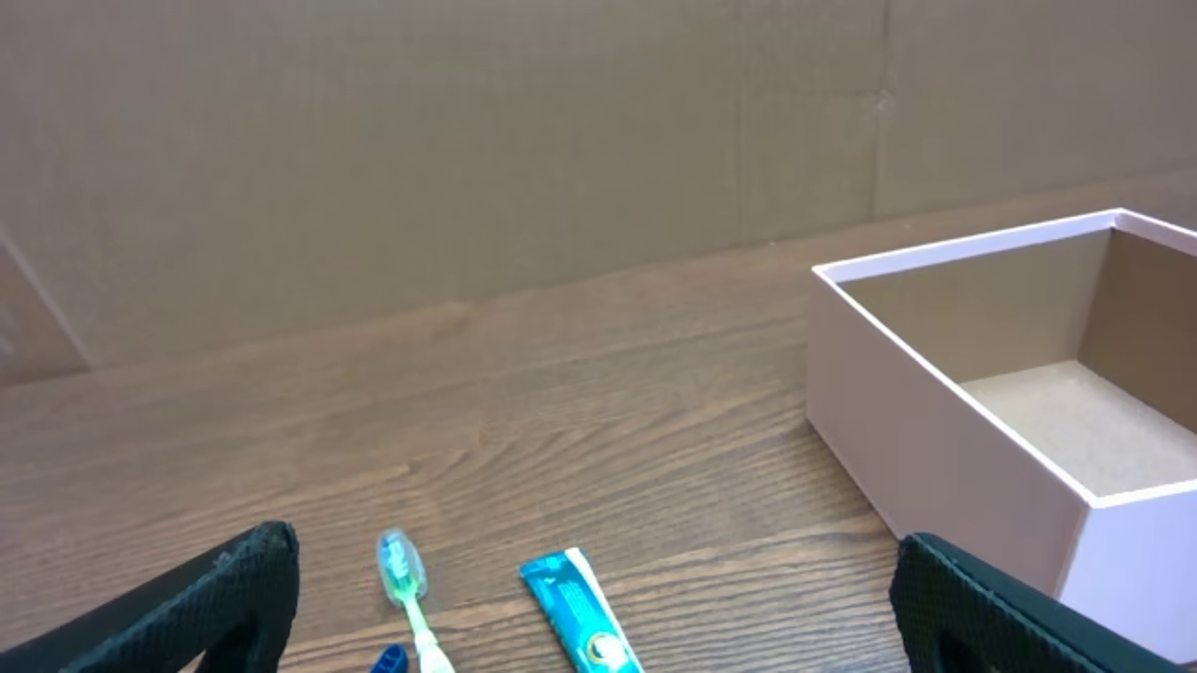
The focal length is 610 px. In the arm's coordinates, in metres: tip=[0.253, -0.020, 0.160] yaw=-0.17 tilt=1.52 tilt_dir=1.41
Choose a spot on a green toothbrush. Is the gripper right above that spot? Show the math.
Green toothbrush: at (401, 567)
Going straight down, the gripper lands: below the image
Error right in the image ≈ -0.118 m
Error up in the image ≈ 0.137 m
Image right, in the arm's axes = (cos(yaw), sin(yaw)) = (cos(-0.17), sin(-0.17)) = (0.986, -0.169)
Image up, in the arm's axes = (-sin(yaw), cos(yaw)) = (0.169, 0.986)
Move = error right · image right + error up · image up = -0.118 · (0.986, -0.169) + 0.137 · (0.169, 0.986) = (-0.093, 0.155) m
Goal = tip + move = (0.253, -0.020) + (-0.093, 0.155) = (0.160, 0.135) m
Length of the move = √((-0.093)² + 0.155²) = 0.181 m
Lined up (within 0.02 m)? 0.181 ≥ 0.02, so no
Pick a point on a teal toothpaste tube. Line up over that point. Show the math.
Teal toothpaste tube: at (558, 576)
Going straight down, the gripper lands: below the image
Error right in the image ≈ -0.041 m
Error up in the image ≈ 0.131 m
Image right, in the arm's axes = (cos(yaw), sin(yaw)) = (cos(-0.17), sin(-0.17)) = (0.986, -0.169)
Image up, in the arm's axes = (-sin(yaw), cos(yaw)) = (0.169, 0.986)
Move = error right · image right + error up · image up = -0.041 · (0.986, -0.169) + 0.131 · (0.169, 0.986) = (-0.018, 0.136) m
Goal = tip + move = (0.253, -0.020) + (-0.018, 0.136) = (0.235, 0.116) m
Length of the move = √((-0.018)² + 0.136²) = 0.137 m
Lined up already (within 0.02 m)? 0.137 ≥ 0.02, so no
